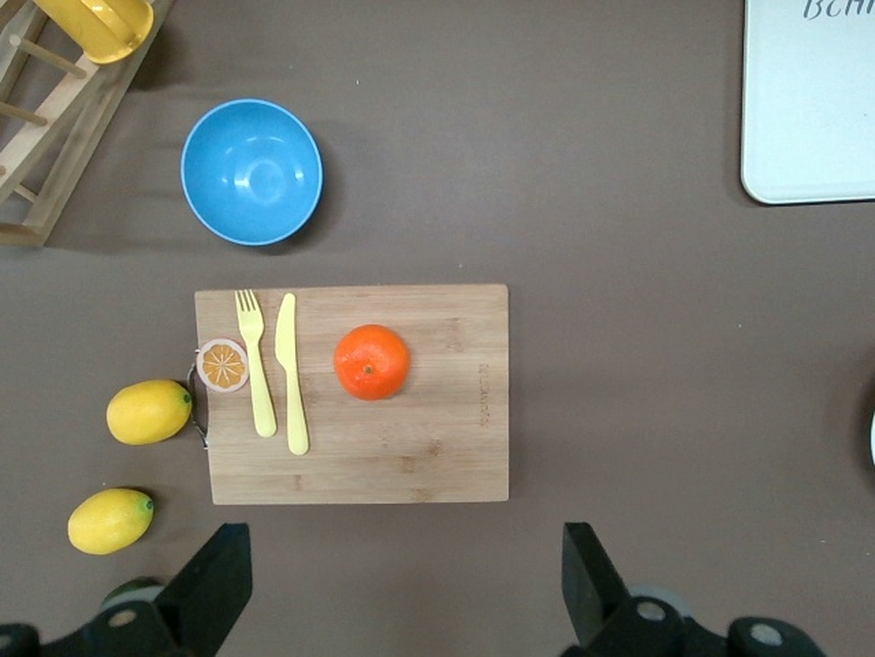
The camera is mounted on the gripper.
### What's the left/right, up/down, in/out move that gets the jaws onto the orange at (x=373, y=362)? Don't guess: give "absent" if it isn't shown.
2.2 inches left / 0.2 inches up / 13.5 inches forward

